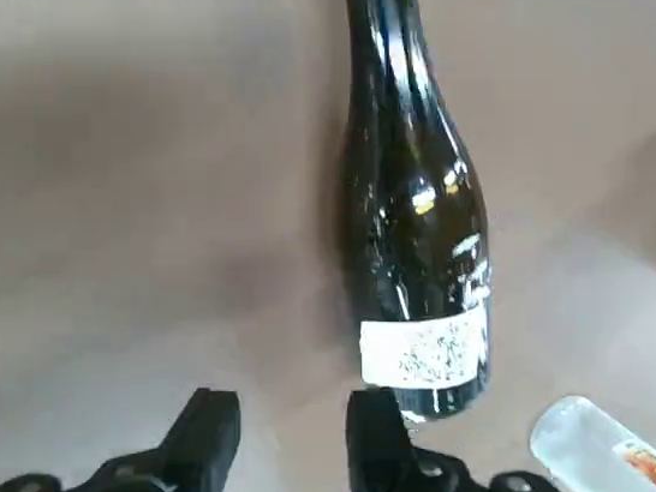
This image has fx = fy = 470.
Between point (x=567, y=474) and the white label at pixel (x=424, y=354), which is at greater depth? point (x=567, y=474)
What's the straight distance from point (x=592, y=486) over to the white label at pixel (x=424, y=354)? ~0.339m
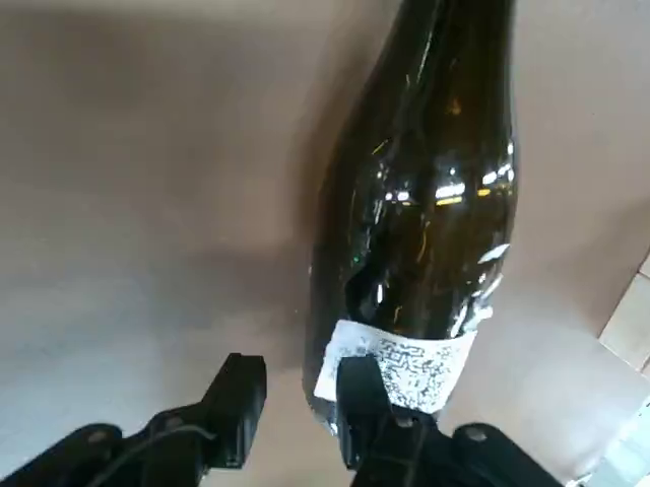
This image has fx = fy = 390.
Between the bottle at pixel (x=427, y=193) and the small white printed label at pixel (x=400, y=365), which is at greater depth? the small white printed label
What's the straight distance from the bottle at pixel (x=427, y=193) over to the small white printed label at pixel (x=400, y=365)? ~0.073m
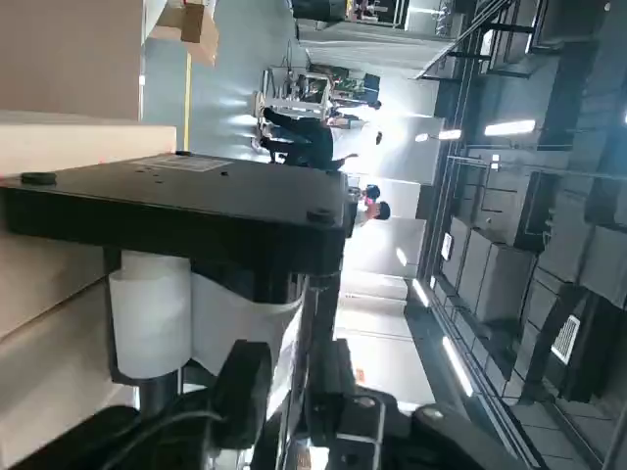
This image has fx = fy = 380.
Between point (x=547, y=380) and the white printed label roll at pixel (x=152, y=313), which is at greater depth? point (x=547, y=380)
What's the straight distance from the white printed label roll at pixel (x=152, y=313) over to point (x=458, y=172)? ~7.032m
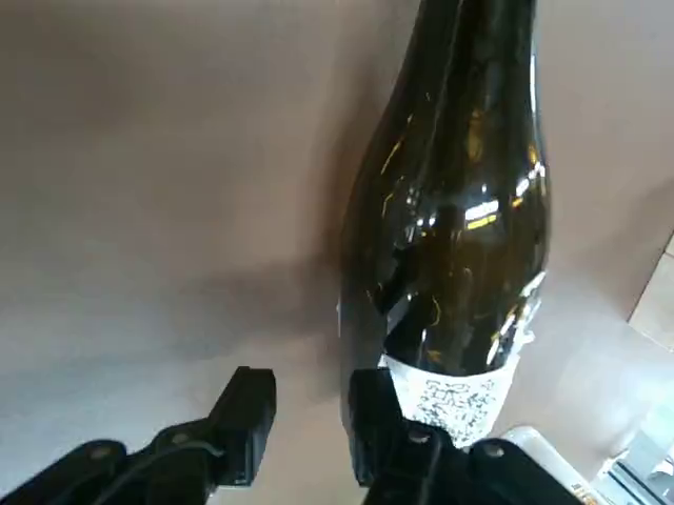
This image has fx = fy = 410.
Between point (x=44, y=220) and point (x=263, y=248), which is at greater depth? point (x=263, y=248)
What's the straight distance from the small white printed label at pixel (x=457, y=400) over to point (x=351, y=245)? ~0.076m
